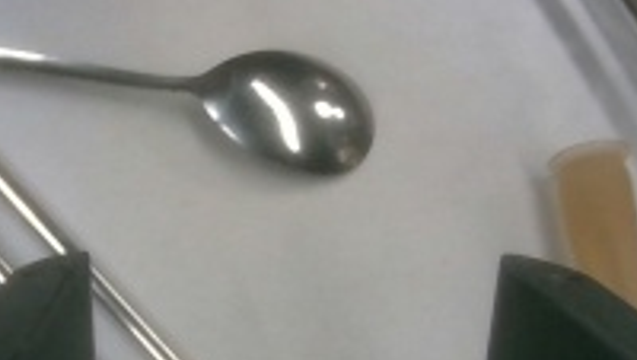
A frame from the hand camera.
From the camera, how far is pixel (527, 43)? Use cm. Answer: 22.9
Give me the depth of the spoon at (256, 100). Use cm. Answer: 20.0
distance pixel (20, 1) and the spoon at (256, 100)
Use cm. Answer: 8.6
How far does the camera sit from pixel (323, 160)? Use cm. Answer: 20.0
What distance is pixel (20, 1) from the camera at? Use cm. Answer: 21.6
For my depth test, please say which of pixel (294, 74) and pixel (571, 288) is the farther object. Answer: pixel (294, 74)
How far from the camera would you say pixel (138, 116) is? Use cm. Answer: 20.4
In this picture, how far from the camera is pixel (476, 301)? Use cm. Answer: 19.3
